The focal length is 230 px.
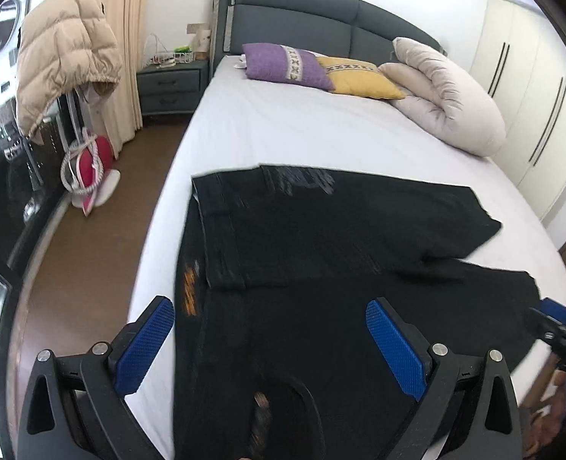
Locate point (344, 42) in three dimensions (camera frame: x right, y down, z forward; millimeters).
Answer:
(444, -1310, 1212)

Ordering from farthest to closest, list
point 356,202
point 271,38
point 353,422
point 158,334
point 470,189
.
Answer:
1. point 271,38
2. point 470,189
3. point 356,202
4. point 353,422
5. point 158,334

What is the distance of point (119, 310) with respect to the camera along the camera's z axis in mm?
688

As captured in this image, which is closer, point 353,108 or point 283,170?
point 283,170

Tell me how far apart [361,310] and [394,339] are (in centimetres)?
16.2

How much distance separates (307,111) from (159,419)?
0.81m

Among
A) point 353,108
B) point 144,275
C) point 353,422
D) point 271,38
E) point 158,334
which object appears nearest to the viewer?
point 158,334

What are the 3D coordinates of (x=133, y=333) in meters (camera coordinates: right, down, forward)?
(-0.057, 0.040, 0.071)

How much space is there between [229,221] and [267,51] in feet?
3.55

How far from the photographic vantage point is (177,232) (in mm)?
285

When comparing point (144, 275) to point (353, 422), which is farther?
point (144, 275)

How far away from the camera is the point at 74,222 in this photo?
872mm

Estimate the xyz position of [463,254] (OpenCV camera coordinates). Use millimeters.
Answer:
(329, 41, 332)

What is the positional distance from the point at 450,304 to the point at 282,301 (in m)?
0.23

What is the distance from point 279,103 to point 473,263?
0.72 metres

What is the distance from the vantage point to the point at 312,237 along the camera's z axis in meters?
0.29

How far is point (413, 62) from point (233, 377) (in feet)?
5.07

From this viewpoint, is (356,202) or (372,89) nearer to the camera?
(356,202)

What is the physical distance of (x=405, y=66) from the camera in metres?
0.99

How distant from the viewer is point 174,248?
0.879ft

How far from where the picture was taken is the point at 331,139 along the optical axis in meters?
0.56

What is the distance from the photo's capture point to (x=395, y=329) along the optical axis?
83 mm

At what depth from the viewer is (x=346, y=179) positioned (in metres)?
0.42
